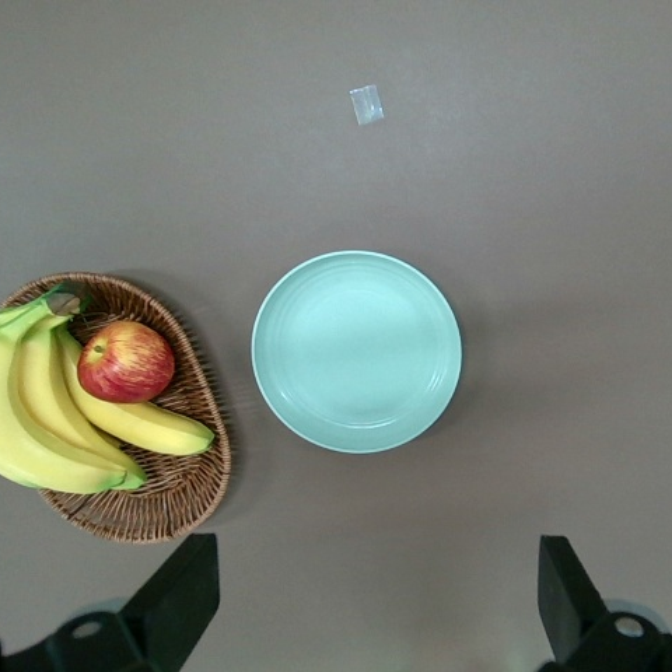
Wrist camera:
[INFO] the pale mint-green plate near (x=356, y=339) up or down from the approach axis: Up.
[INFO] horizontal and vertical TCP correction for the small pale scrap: Left: 3.1 centimetres, up: 24.3 centimetres.
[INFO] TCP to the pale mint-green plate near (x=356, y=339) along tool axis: 36.5 centimetres.
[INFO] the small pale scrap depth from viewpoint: 47.8 centimetres.
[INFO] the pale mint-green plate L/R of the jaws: Left.
